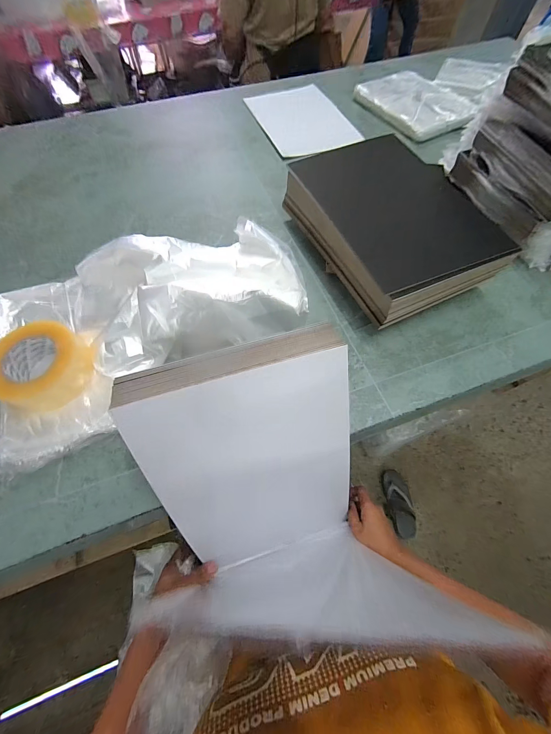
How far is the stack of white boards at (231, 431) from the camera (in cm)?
39.8
